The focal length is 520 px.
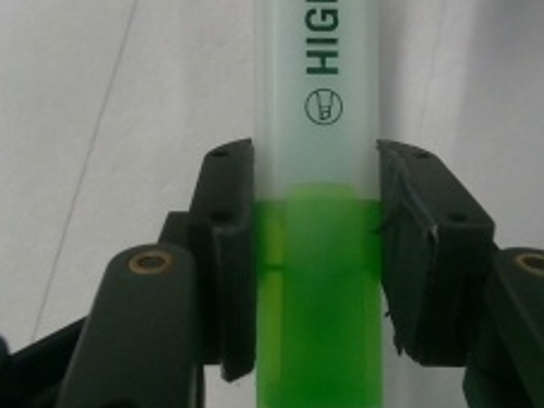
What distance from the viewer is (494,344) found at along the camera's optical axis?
7.5 centimetres

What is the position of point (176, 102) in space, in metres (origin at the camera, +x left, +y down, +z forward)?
(0.028, -0.030, 0.156)

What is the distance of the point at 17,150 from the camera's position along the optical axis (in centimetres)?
15.6

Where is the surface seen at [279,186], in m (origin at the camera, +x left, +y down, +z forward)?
(-0.001, -0.003, 0.090)

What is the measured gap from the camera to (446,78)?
0.152 meters

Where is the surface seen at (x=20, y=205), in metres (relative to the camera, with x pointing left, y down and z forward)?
(0.073, 0.000, 0.152)

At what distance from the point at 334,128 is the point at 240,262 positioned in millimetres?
29

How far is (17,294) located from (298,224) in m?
0.097

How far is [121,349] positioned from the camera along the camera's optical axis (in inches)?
2.39

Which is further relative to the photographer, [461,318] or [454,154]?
[454,154]

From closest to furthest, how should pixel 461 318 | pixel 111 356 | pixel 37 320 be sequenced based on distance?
pixel 111 356
pixel 461 318
pixel 37 320

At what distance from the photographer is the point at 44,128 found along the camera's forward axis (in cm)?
15.7

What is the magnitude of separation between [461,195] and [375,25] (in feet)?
0.113

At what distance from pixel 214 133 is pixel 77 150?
0.041m

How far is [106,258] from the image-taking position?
146 millimetres

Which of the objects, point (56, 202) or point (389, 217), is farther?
point (56, 202)

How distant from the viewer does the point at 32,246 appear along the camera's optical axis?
148 millimetres

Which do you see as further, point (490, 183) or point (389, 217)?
point (490, 183)

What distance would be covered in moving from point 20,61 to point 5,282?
2.66 inches

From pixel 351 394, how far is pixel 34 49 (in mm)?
140

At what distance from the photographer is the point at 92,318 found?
66 mm

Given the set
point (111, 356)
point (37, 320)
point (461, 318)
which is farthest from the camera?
point (37, 320)

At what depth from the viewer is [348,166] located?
9.0 centimetres
